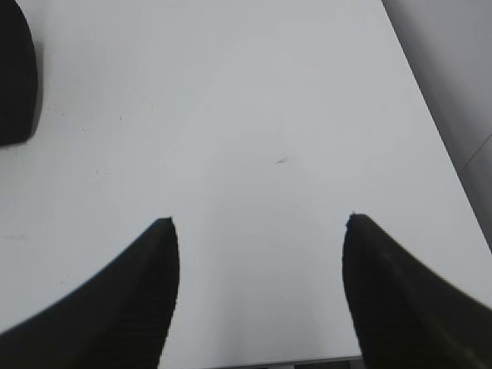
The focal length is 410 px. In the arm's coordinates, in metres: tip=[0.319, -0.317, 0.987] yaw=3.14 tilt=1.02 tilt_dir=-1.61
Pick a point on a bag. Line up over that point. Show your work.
Bag: pixel (12, 72)
Spot straight below the gripper: (243, 367)
Error right in the picture: about -0.217 m
Error up in the picture: about 0.244 m
Picture right, in the arm's axes = (cos(yaw), sin(yaw)) = (cos(3.14), sin(3.14)) = (-1.000, 0.002)
Picture up, in the arm's axes = (-sin(yaw), cos(yaw)) = (-0.002, -1.000)
Move = error right * picture right + error up * picture up = -0.217 * (-1.000, 0.002) + 0.244 * (-0.002, -1.000) = (0.217, -0.244) m
Target = tip + move = (0.319, -0.317) + (0.217, -0.244) = (0.536, -0.561) m
Distance to move = sqrt(0.217^2 + (-0.244)^2) = 0.327 m
Lined up before moving (within 0.02 m)? 0.327 >= 0.02, so no
